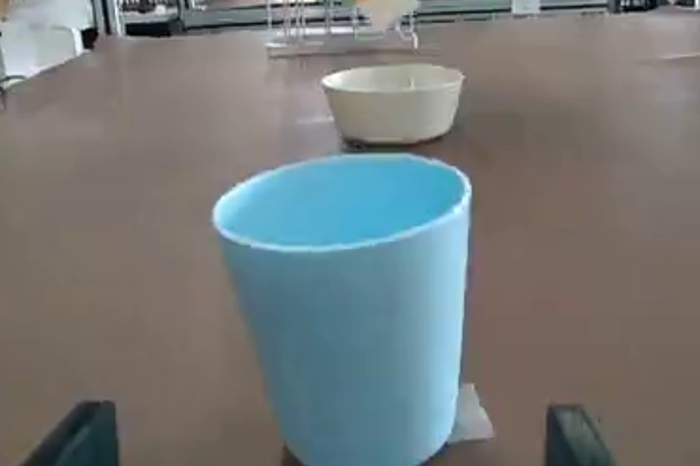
Please estimate how far the cup at x=342, y=306 lies ahead of the gripper tips along its pointing axis.
1. 4.3 centimetres
2. 1.4 centimetres
3. 2.1 centimetres
4. 3.0 centimetres
1

need the TCP aimed at the cup at x=342, y=306, camera frame up or down?
1. down
2. up
2

